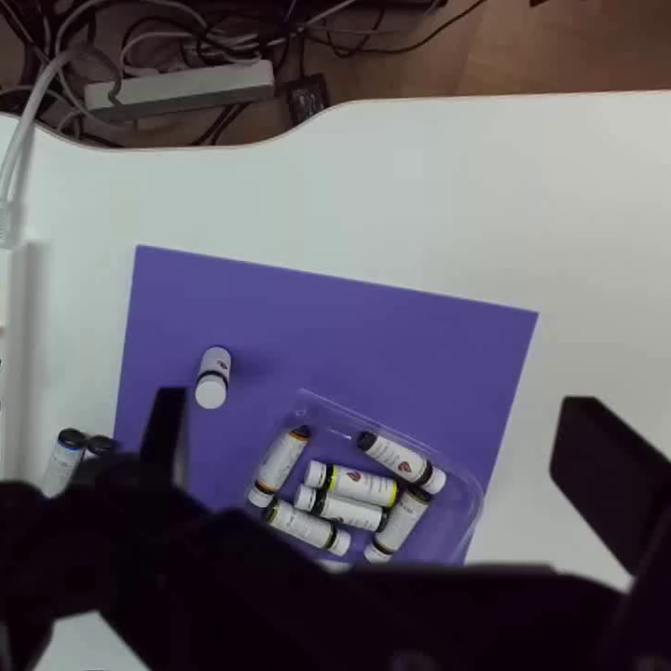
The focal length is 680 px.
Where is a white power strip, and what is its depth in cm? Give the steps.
Location: (225, 85)
Endpoints: (86, 104), (274, 78)
Apparent size = √((274 − 86)² + (104 − 78)²) = 190 px
True size ≈ 35.5 cm
Depth = focal length × true size / apparent size = 680 × 35.5 / 190 = 127.1 cm
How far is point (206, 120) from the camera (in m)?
1.341
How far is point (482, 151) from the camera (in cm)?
51.2
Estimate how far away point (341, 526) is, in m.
0.602
